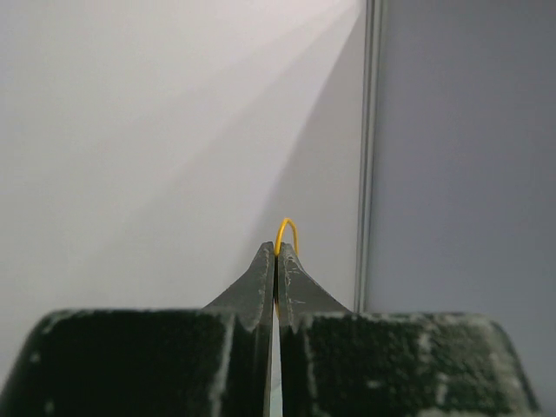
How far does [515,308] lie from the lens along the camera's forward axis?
755 millimetres

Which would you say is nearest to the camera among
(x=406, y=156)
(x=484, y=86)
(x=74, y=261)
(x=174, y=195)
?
(x=74, y=261)

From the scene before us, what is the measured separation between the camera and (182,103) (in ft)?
1.802

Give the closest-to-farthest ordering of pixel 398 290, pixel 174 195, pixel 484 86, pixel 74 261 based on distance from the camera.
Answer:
pixel 74 261, pixel 174 195, pixel 484 86, pixel 398 290

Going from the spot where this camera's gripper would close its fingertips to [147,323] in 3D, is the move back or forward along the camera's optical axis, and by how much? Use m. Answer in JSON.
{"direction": "back", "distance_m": 0.115}

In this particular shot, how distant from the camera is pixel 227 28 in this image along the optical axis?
0.575 meters

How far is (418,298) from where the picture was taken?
93.4 centimetres

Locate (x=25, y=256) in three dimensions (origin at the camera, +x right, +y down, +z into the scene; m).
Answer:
(-0.336, 0.060, 0.442)

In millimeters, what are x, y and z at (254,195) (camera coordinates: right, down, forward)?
(-53, -31, 692)

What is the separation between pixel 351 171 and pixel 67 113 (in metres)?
0.662

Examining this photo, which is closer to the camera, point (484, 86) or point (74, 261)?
point (74, 261)

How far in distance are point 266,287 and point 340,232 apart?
85.5cm

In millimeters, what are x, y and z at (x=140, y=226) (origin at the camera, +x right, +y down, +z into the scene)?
(-225, 24, 540)

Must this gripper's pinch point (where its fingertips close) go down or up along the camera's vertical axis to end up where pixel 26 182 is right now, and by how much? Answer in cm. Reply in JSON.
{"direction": "up", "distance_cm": 5.4}

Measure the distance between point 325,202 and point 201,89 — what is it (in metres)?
0.422

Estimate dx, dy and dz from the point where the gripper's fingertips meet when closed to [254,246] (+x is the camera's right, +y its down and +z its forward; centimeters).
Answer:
(-5.5, 5.7, 57.0)

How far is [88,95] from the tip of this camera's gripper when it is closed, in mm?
440

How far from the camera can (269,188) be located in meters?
0.715

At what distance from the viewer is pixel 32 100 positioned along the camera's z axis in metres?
0.420

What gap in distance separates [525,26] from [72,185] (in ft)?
2.680

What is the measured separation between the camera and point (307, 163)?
78.2 centimetres

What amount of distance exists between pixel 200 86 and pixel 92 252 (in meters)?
0.312

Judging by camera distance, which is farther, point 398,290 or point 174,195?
point 398,290

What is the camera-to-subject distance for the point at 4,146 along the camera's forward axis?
41.0cm

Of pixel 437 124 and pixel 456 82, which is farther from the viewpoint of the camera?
pixel 437 124

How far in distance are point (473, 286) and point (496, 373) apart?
2.996 ft

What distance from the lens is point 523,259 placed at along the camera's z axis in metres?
0.720
